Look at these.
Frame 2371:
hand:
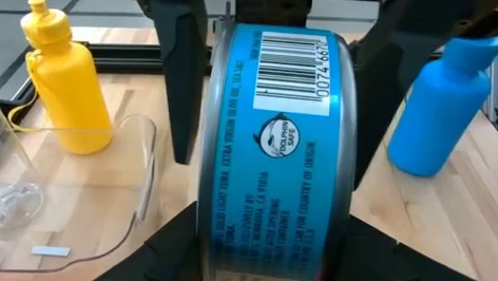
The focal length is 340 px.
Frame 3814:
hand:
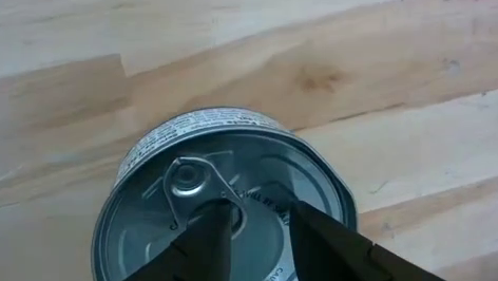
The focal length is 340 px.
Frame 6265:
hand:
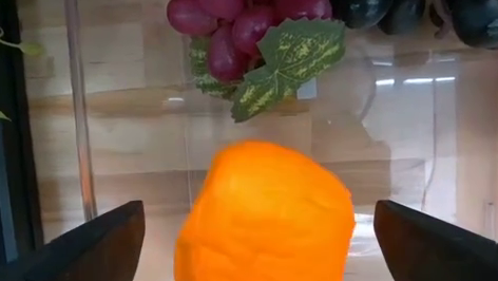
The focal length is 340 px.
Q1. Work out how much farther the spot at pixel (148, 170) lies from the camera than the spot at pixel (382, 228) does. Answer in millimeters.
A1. 74 mm.

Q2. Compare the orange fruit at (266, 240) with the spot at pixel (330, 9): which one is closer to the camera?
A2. The orange fruit at (266, 240).

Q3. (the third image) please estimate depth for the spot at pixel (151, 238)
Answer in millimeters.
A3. 180 mm.

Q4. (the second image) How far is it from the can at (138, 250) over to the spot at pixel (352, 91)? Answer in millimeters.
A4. 97 mm.

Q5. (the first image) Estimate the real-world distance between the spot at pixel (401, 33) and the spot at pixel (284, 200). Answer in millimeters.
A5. 78 mm.

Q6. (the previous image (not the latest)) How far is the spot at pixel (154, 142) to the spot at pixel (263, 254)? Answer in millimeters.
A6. 53 mm.

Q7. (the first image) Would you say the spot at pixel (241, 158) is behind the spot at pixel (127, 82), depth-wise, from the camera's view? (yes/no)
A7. No.

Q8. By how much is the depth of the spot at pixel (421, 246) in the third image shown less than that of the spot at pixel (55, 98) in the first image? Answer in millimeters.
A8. 301 mm.

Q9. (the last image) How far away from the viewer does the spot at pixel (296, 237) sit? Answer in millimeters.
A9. 105 mm.

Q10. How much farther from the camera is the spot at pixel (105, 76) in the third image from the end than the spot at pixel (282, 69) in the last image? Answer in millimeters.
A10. 465 mm.

